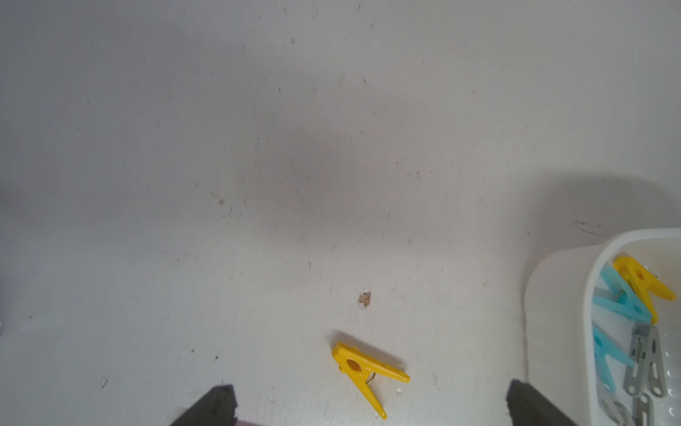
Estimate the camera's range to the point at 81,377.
17.1 centimeters.
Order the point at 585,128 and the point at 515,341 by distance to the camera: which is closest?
The point at 515,341.
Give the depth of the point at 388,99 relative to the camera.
22.7 centimeters.
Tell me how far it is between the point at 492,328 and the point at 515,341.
2.2 centimeters.
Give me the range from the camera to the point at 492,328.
22.1 centimeters.
